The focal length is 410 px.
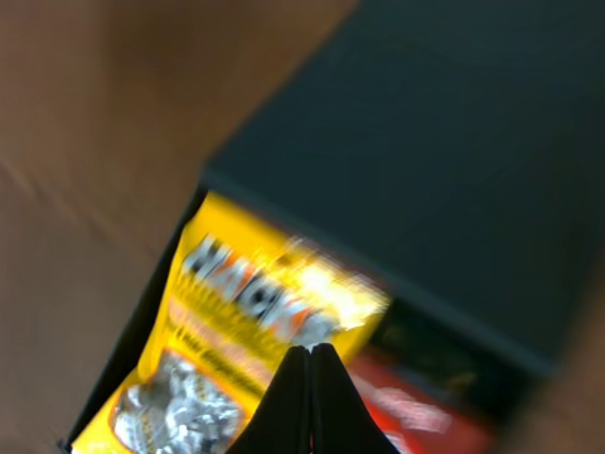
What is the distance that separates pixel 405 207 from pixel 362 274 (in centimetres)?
4.3

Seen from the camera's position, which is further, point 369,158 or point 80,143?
point 80,143

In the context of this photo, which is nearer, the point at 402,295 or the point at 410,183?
the point at 402,295

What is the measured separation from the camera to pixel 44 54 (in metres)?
0.40

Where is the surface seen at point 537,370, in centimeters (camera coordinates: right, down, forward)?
(9.8, 5.9, 16.8)

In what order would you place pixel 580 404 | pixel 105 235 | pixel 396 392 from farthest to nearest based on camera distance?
1. pixel 105 235
2. pixel 580 404
3. pixel 396 392

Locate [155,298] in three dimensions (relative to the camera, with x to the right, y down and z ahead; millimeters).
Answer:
(-84, 41, 234)

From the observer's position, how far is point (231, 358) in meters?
0.20

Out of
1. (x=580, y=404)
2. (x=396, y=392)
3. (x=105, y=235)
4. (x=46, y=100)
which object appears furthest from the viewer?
(x=46, y=100)

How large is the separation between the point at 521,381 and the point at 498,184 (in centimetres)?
10.0

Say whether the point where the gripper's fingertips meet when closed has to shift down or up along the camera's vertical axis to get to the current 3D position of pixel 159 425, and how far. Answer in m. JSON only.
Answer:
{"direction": "down", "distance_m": 0.069}

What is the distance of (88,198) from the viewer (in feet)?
1.19

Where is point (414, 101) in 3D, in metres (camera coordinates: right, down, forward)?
(0.068, -0.077, 0.249)

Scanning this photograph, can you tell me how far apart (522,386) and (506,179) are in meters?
0.11

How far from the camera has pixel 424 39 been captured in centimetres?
27.6

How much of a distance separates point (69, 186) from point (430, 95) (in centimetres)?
31.7

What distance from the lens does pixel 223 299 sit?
0.21m

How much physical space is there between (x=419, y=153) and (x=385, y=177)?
2.6cm

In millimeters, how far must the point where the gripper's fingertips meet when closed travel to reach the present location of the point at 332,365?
15

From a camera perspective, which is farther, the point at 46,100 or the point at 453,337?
the point at 46,100

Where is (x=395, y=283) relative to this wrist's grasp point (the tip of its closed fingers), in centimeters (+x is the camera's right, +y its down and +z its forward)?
(4.3, -0.8, 9.6)

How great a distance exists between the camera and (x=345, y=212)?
0.21m

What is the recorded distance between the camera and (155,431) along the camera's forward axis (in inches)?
8.39

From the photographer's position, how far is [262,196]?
22.1 centimetres

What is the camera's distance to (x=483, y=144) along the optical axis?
0.752ft

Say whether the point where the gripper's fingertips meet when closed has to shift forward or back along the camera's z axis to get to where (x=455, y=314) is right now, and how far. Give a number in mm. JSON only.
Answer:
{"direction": "forward", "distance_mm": 86}

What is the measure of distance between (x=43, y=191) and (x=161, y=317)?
0.24 metres
